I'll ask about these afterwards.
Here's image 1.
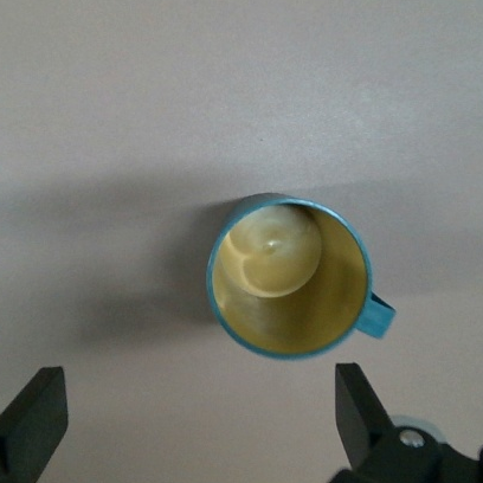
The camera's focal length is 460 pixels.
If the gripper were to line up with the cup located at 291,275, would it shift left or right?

Right

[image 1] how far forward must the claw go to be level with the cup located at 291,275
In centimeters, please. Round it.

16 cm

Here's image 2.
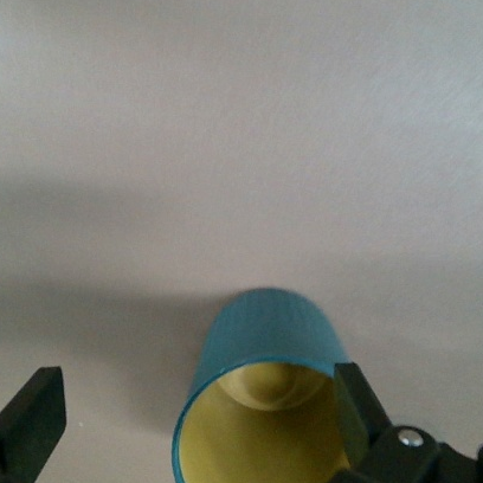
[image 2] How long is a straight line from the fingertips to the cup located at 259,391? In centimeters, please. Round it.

10 cm

